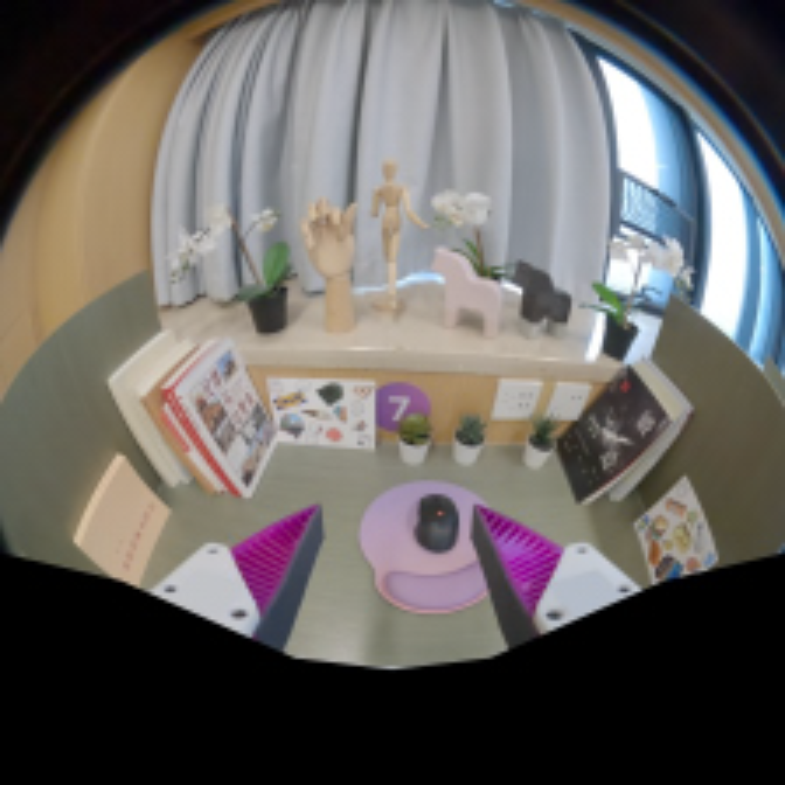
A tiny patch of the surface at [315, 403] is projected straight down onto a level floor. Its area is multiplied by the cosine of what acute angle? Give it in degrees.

82°

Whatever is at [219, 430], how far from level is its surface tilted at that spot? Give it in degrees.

78°

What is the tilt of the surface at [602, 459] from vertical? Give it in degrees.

25°

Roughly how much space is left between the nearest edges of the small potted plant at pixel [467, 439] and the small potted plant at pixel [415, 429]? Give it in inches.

1.7 inches

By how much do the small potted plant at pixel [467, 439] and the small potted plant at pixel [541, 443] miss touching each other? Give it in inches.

3.3 inches

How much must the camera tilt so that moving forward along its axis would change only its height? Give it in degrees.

54°

